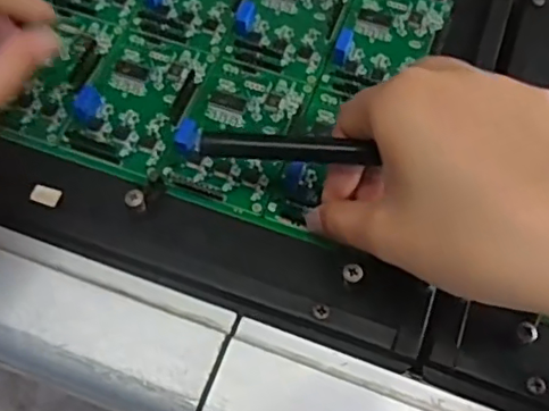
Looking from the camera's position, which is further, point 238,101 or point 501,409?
point 238,101

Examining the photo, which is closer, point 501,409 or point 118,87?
point 501,409

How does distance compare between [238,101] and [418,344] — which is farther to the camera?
[238,101]

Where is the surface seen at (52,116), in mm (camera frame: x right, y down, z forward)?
(-105, -43, 313)

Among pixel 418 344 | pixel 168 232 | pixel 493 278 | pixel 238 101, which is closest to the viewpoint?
pixel 493 278

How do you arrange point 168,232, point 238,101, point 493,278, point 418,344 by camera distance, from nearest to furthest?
point 493,278 < point 418,344 < point 168,232 < point 238,101

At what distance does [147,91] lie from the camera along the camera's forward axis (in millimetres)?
321

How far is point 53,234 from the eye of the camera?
28.5 cm

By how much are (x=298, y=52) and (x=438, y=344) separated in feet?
0.519

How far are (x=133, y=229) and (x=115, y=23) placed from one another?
117 mm

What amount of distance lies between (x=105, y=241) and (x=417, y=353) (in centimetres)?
13.8

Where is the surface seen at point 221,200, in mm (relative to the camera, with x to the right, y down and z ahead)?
(-24, -3, 296)

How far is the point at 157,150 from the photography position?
1.004 ft

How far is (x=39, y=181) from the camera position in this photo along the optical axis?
0.975 feet

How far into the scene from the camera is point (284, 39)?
1.100 feet

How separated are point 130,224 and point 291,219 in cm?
7.1

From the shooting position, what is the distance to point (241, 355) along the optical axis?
0.848 ft

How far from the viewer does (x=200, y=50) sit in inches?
13.04

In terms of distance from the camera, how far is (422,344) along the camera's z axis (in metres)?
0.262

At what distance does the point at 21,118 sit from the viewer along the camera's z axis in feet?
1.021

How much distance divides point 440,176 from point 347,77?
0.432ft

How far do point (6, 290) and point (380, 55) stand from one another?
206mm

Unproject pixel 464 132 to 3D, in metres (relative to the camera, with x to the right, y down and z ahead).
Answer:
(0.059, -0.023, 0.206)
